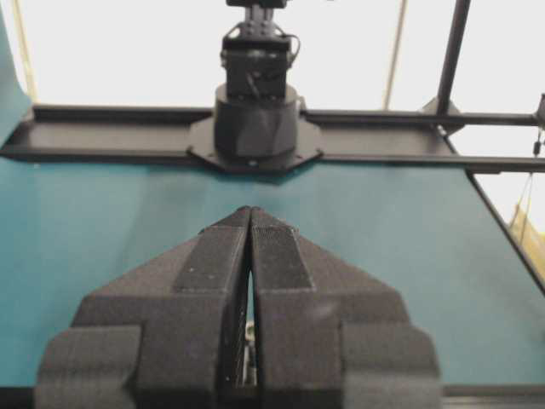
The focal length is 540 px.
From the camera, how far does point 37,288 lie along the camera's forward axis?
1.838 feet

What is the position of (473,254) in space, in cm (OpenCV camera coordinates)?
(23.9, 6.0, 61.4)

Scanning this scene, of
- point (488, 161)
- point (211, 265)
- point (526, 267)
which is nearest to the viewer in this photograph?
point (211, 265)

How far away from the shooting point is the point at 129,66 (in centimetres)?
163.8

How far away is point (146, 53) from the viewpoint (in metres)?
1.622

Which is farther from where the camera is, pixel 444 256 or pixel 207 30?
pixel 207 30

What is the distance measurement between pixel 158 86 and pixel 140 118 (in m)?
0.771

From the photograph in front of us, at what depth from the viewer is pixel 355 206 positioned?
2.293 ft

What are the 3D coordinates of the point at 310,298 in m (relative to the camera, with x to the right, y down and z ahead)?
(0.007, 0.015, 0.085)

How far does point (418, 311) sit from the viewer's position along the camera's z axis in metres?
0.533

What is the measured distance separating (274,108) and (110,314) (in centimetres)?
66.5

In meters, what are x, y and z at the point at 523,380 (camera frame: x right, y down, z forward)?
(0.223, 0.154, 0.461)

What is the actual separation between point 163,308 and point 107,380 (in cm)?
1.4

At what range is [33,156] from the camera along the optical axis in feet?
2.635

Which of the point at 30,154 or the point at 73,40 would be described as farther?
the point at 73,40

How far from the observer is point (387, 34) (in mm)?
1671

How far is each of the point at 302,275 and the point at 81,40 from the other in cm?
166.5

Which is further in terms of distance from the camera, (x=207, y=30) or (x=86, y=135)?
(x=207, y=30)

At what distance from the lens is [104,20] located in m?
1.571

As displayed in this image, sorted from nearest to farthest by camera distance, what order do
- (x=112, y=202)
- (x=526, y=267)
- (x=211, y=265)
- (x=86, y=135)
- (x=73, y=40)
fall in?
(x=211, y=265)
(x=526, y=267)
(x=112, y=202)
(x=86, y=135)
(x=73, y=40)

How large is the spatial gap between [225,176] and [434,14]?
3.909ft

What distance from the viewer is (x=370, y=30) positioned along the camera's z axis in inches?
65.28

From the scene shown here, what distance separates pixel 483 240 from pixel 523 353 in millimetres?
175
